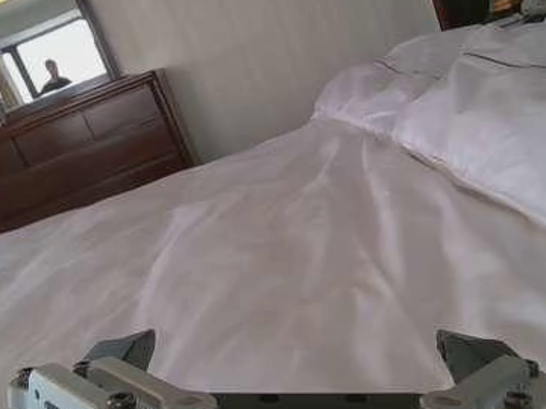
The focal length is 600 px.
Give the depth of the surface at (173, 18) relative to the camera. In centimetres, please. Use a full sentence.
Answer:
Along the camera's viewing axis, the surface at (173, 18) is 317.2 cm out.
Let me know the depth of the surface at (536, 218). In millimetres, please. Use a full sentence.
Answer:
In camera coordinates, the surface at (536, 218) has a depth of 504 mm.
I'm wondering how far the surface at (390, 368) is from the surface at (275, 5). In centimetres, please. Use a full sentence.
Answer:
Measured point to point, the surface at (275, 5) and the surface at (390, 368) are 305.0 cm apart.
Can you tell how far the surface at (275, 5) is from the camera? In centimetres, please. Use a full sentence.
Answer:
From the viewpoint of this photo, the surface at (275, 5) is 320.7 cm away.
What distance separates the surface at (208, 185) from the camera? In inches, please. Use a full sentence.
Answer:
The surface at (208, 185) sits 46.1 in from the camera.
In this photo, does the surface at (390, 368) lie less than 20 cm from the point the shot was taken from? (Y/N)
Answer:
N
